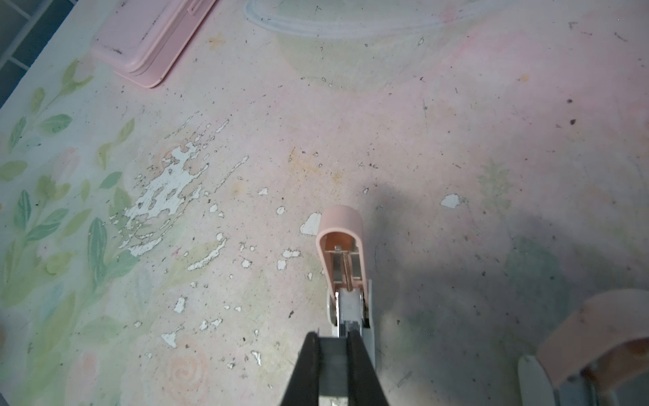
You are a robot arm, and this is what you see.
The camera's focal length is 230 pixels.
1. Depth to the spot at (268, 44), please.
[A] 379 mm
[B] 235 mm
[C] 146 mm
[B] 235 mm
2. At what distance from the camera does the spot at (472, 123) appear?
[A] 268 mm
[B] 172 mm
[B] 172 mm
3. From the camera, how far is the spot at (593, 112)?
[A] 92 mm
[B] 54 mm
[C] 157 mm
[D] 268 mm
[C] 157 mm
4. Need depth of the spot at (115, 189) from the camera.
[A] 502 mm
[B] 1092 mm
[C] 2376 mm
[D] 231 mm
[D] 231 mm
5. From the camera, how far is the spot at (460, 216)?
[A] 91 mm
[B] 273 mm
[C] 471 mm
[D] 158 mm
[D] 158 mm
